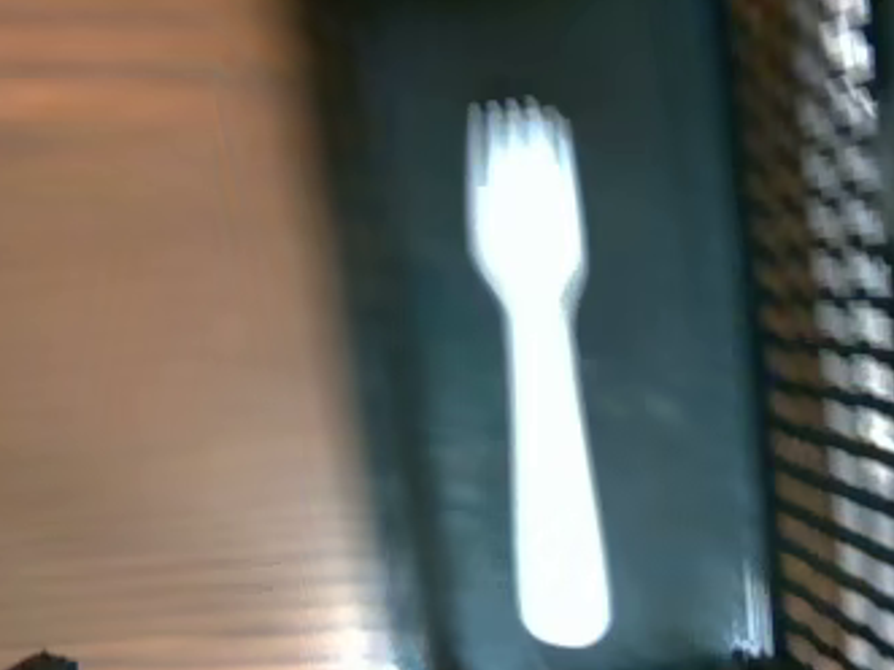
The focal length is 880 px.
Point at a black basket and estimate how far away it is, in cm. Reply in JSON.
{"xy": [706, 25], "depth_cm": 25.2}
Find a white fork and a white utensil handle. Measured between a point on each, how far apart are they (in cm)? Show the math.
White fork: pixel (528, 220), depth ~ 26.4 cm
White utensil handle: pixel (557, 528), depth ~ 27.6 cm
Difference in the image plane ~ 9.5 cm
Depth difference = 27.6 - 26.4 = 1.2 cm
Straight-line distance = sqrt(difference in the image plane**2 + depth difference**2) = sqrt(9.5**2 + 1.2**2) = 9.6 cm
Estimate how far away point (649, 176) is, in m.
0.26
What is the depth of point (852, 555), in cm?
22.3
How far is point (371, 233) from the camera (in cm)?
26.7
